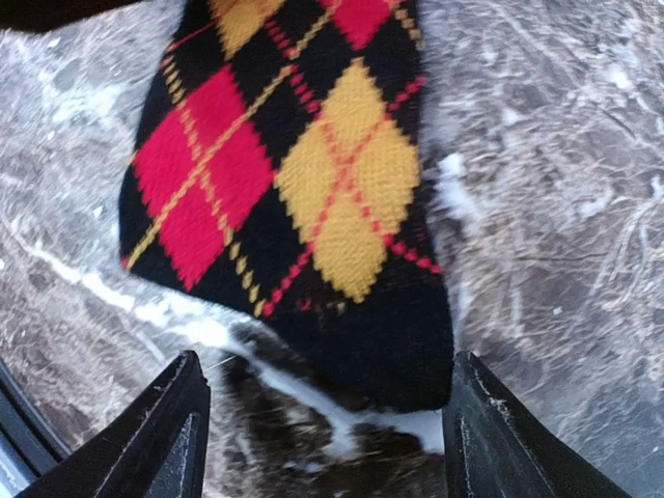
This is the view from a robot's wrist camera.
Question: What distance is the argyle sock located at (273, 196) from the robot's fingertips? No need to be exact. Reply in plain English.
Answer: I estimate 5 centimetres.

